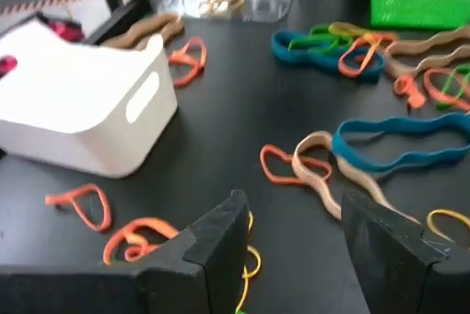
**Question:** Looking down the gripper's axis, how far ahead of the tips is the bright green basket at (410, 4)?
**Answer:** Roughly 13.6 in ahead of the tips.

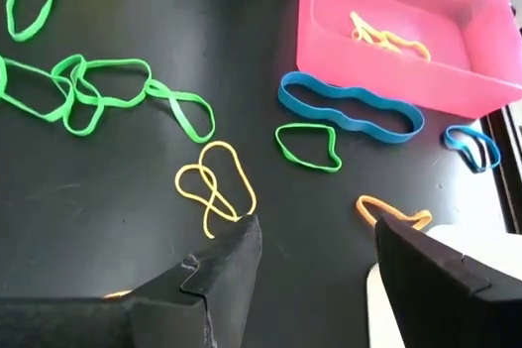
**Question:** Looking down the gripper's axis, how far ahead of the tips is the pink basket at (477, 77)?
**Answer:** Roughly 9.3 in ahead of the tips.

